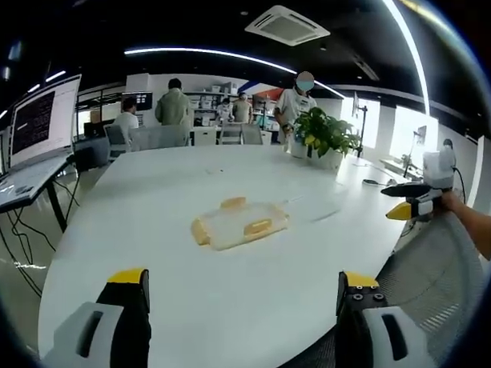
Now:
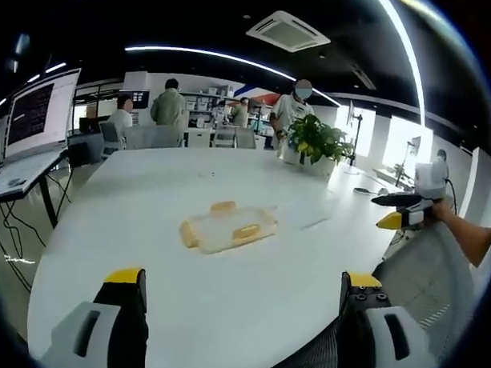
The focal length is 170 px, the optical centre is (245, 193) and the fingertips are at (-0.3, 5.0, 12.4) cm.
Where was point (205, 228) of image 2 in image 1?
[215, 225]
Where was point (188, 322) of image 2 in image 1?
[198, 320]
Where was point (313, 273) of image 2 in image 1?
[324, 266]
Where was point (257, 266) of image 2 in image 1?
[269, 260]
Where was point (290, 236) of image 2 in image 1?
[301, 229]
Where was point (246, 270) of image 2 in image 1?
[258, 266]
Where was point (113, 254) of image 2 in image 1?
[121, 255]
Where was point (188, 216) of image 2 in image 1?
[199, 214]
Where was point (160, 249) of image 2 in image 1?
[170, 248]
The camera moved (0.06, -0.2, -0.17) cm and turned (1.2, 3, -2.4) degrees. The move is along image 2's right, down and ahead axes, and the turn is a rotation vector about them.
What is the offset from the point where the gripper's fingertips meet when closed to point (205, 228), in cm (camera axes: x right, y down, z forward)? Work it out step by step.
In image 1: (215, 225)
Lens distortion: small
Corrected for the turn = (215, 225) rotated by (-1.2, -3, 2.4) degrees = (204, 228)
Parallax in x = 204 - 205 = -1 px, too small to triangulate
Depth by eye ≈ 32.7 cm
Right of the camera ≈ -7.9 cm
Down from the camera ≈ 6.8 cm
Offset = (right, down, depth) - fingertips = (-7.9, 6.8, 32.7) - (-0.3, 5.0, 12.4) = (-7.6, 1.8, 20.3) cm
Between the fingers? no
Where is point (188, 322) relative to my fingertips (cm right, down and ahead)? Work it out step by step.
In image 1: (198, 320)
Lens distortion: too large to triangulate
Depth by eye ≈ 14.7 cm
Right of the camera ≈ -6.6 cm
Down from the camera ≈ 15.0 cm
Offset = (right, down, depth) - fingertips = (-6.6, 15.0, 14.7) - (-0.3, 5.0, 12.4) = (-6.3, 10.0, 2.3) cm
Between the fingers? no
